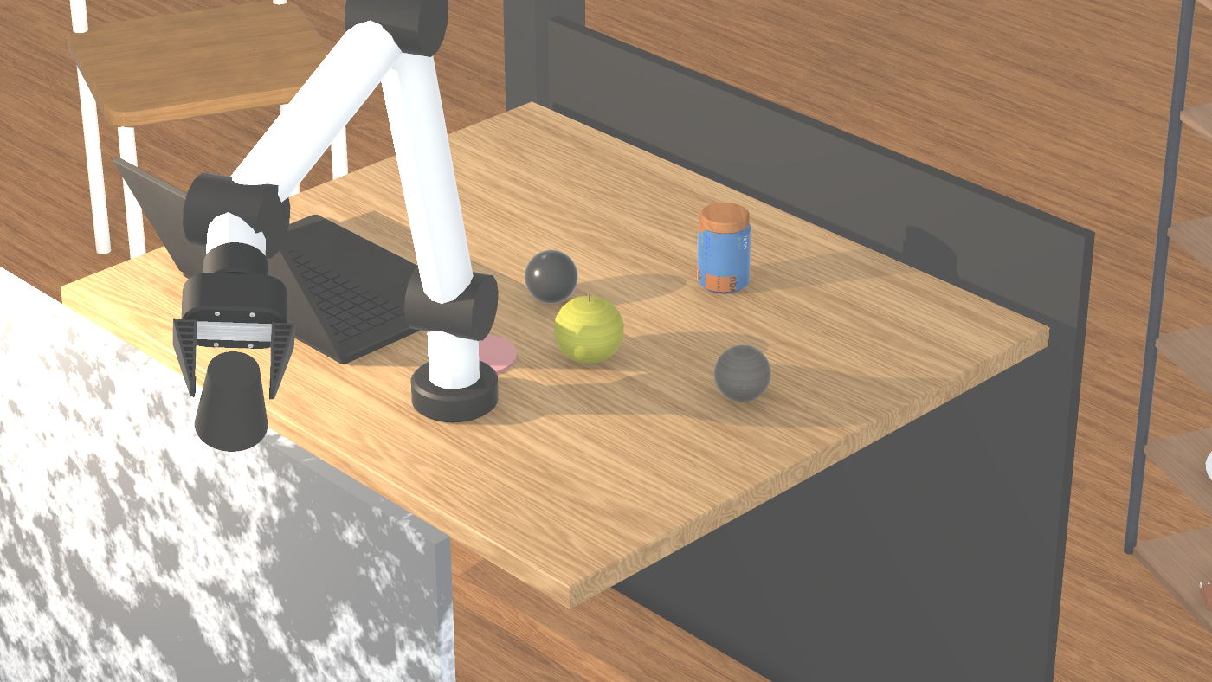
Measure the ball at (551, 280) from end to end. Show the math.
Actual size ≈ 6.5 cm
Opposite edges: (551, 250), (551, 303)
Apparent size = 303 - 250 = 53 px
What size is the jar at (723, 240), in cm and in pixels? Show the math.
Actual size ≈ 11.3 cm
Opposite edges: (722, 293), (725, 202)
Apparent size = sqrt((725 - 722)^2 + (293 - 202)^2) = 91 px
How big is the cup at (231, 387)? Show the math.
Actual size ≈ 9.7 cm
Opposite edges: (231, 351), (231, 451)
Apparent size = 451 - 351 = 100 px
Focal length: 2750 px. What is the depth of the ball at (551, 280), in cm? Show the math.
Depth = focal length * actual size / apparent size = 2750 * 6.5 / 53 = 337.3 cm
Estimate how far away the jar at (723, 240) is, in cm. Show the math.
Depth = focal length * actual size / apparent size = 2750 * 11.3 / 91 = 341.5 cm
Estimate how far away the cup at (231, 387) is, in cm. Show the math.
Depth = focal length * actual size / apparent size = 2750 * 9.7 / 100 = 266.7 cm
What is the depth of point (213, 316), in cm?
270.7
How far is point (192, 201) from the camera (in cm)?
280.9
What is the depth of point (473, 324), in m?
3.12
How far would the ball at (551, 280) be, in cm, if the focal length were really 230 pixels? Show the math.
Depth = focal length * actual size / apparent size = 230 * 6.5 / 53 = 28.2 cm
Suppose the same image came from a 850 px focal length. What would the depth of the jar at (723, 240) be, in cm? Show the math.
Depth = focal length * actual size / apparent size = 850 * 11.3 / 91 = 105.5 cm
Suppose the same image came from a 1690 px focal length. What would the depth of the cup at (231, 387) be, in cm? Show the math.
Depth = focal length * actual size / apparent size = 1690 * 9.7 / 100 = 163.9 cm
